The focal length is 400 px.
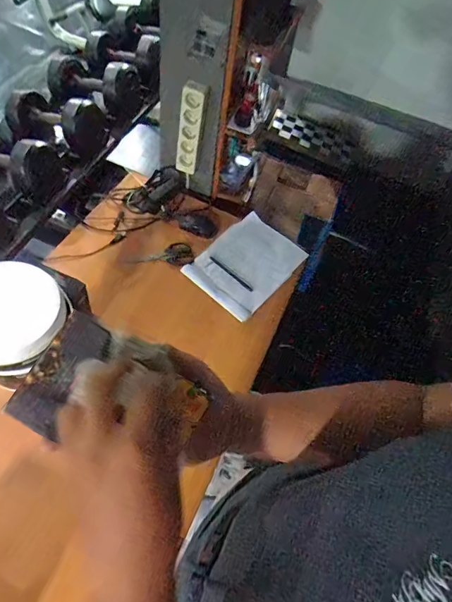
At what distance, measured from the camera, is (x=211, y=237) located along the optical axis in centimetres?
120.6

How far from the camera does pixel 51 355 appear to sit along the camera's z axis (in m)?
0.356

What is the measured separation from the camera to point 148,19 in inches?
75.12

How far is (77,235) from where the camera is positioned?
1.131 metres

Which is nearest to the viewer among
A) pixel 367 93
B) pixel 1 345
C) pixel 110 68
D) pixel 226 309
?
pixel 1 345

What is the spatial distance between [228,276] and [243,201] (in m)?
0.381

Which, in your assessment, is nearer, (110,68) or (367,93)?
(110,68)

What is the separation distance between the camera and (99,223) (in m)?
1.151

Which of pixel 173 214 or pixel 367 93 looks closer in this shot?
pixel 173 214

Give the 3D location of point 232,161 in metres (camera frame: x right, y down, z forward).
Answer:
(0.021, -0.452, 1.290)

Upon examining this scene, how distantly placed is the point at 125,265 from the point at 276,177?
1064mm

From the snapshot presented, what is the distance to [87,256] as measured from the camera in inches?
41.82

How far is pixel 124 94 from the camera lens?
1437 mm

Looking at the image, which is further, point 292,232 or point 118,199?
point 292,232

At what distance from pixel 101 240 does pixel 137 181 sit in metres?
0.252

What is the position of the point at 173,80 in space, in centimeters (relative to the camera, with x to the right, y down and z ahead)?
(-13.6, -56.8, 102.0)

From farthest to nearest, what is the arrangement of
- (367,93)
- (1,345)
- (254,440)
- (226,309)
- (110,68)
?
(367,93)
(110,68)
(226,309)
(1,345)
(254,440)

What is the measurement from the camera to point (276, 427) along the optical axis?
1.390 feet

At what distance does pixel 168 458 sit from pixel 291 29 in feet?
6.064

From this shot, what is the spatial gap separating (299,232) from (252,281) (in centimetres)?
93.1

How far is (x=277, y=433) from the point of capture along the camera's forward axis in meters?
0.423

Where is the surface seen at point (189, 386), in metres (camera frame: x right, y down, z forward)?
(-0.033, 0.077, 0.359)

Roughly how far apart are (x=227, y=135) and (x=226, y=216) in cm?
23.6
